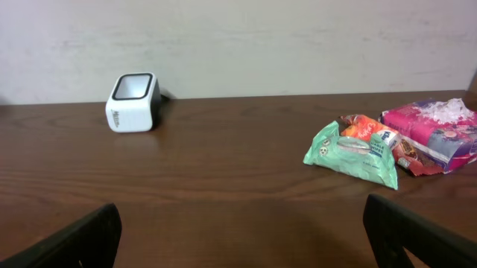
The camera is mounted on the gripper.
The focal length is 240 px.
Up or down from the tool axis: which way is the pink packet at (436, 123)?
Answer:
Down
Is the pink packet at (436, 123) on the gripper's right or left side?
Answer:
Right
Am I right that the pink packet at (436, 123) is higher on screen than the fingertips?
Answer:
Yes
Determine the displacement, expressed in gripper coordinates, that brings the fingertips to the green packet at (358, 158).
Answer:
Right by 168 millimeters; down by 99 millimeters; forward by 217 millimeters
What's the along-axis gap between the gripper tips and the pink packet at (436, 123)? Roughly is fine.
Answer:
258 millimeters
